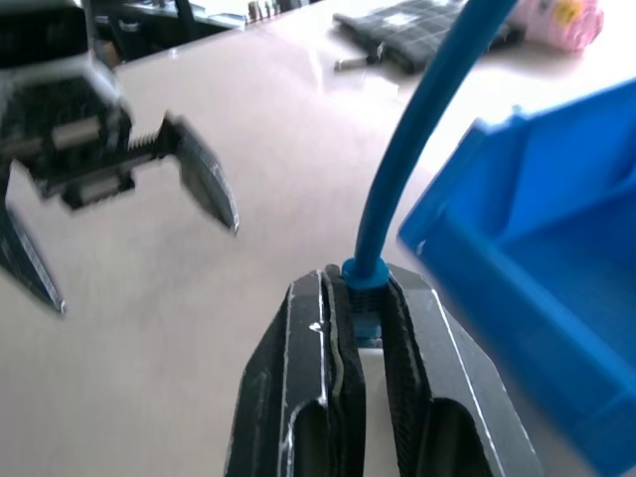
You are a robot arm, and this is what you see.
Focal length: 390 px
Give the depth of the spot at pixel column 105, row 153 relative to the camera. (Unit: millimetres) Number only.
189
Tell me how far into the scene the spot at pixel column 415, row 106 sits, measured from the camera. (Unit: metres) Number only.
0.065
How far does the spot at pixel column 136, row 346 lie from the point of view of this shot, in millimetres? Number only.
215
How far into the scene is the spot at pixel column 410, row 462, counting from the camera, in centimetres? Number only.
6.3
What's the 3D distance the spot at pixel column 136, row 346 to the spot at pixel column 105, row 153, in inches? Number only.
4.1
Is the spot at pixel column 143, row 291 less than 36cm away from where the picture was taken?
Yes.
